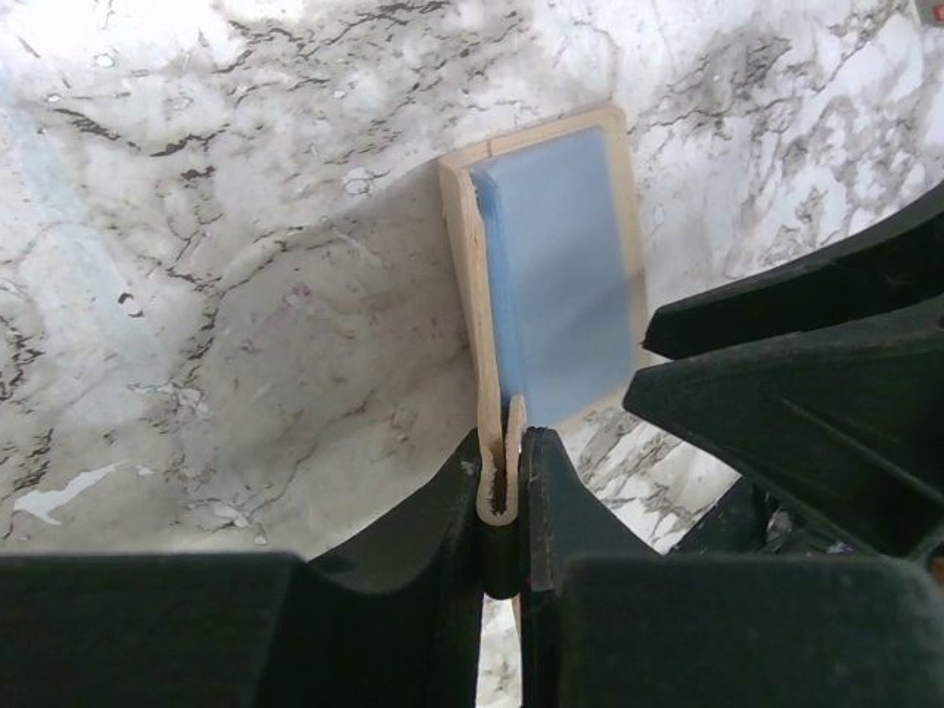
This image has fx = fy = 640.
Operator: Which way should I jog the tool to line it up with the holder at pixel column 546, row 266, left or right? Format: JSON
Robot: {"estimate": "right"}
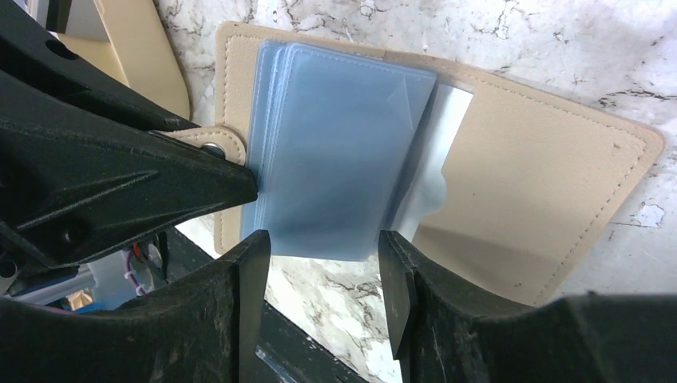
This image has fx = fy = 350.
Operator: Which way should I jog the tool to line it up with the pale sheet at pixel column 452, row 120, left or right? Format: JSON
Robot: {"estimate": "right"}
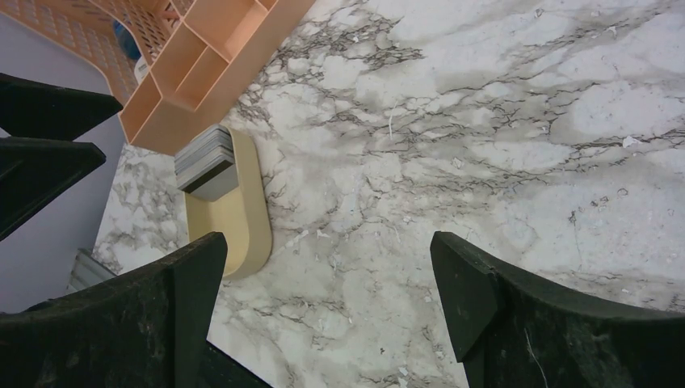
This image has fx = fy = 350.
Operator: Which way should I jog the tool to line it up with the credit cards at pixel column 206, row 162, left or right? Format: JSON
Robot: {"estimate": "left"}
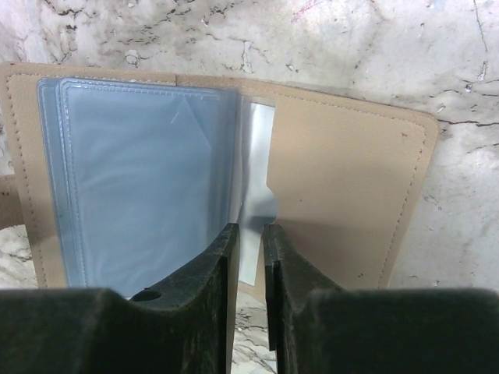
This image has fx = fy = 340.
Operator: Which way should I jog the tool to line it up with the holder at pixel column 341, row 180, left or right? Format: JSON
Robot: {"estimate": "right"}
